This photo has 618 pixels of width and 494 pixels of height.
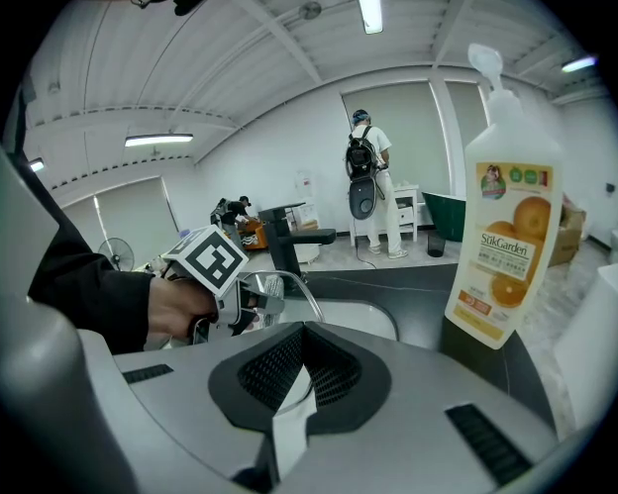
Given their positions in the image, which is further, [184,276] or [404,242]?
[404,242]

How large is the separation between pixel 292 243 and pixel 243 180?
3431mm

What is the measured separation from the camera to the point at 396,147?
6.499 feet

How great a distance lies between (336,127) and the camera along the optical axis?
6.925ft

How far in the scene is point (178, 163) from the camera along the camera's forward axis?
2.858 metres

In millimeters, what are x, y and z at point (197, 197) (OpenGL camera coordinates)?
(-3053, 1372, -3418)

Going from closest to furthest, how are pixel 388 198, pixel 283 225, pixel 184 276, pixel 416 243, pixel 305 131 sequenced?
pixel 184 276 → pixel 283 225 → pixel 388 198 → pixel 416 243 → pixel 305 131

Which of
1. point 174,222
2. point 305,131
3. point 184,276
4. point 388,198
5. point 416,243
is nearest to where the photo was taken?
point 184,276

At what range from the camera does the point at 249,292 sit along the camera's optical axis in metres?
0.193

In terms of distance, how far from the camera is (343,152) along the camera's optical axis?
2245mm

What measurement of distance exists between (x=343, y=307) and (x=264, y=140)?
332.6 cm

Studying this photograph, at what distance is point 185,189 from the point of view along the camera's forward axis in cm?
312.4

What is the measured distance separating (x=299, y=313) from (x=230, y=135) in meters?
3.884

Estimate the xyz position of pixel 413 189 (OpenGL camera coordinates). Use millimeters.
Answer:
(1426, 785, -1729)

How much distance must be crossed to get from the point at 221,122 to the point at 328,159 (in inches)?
86.94

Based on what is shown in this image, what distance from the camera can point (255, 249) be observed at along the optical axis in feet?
10.271

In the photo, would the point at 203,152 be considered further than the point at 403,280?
Yes

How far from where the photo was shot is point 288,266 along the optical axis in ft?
1.058

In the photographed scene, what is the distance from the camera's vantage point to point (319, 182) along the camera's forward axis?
2.543 meters

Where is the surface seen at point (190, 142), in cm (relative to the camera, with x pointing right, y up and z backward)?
(-267.7, 240.2, -242.5)

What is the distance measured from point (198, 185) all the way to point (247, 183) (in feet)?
5.788

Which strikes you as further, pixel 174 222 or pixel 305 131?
pixel 174 222

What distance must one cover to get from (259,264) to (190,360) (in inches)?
99.94
